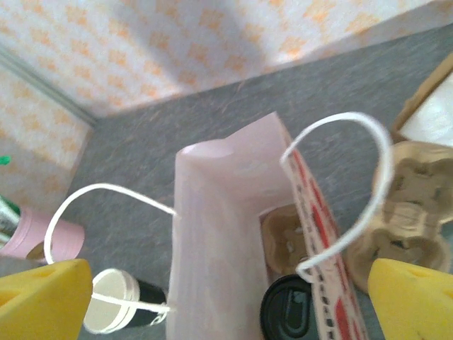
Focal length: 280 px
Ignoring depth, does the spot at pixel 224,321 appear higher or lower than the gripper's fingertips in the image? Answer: lower
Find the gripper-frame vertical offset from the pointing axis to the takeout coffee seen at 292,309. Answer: down 191 mm
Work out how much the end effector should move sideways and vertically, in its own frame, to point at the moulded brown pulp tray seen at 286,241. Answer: right 92 mm, down 231 mm
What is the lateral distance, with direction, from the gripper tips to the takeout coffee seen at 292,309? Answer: right 67 mm
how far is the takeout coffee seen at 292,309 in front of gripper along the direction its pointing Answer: about 129 mm
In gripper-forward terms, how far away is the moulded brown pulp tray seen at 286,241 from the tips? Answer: about 282 mm
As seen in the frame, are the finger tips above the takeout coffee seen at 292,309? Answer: yes
